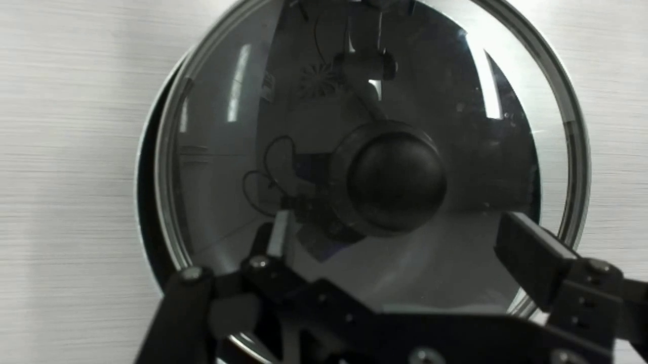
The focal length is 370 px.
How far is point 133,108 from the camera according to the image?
11.90 inches

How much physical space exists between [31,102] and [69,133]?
0.116 ft

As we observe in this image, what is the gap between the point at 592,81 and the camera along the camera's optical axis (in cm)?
38.1

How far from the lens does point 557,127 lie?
14.60 inches

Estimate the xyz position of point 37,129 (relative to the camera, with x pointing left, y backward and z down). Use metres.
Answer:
(0.226, -0.291, -0.043)

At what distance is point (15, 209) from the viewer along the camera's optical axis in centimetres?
28.8

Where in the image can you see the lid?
(430, 268)

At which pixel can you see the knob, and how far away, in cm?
(397, 182), 18.0 cm

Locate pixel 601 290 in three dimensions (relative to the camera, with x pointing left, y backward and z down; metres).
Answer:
(-0.075, -0.101, 0.029)

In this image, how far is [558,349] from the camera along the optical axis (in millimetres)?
75

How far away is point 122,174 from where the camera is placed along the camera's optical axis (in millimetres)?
301

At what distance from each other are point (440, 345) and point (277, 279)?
0.047 meters

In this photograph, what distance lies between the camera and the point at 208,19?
1.022 ft

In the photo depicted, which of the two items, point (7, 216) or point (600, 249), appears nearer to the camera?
point (7, 216)

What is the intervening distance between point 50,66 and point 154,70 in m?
0.076

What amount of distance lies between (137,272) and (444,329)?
283 mm

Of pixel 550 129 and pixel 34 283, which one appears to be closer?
pixel 34 283

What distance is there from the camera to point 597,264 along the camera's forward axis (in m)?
0.116

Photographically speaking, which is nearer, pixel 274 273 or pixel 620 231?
pixel 274 273
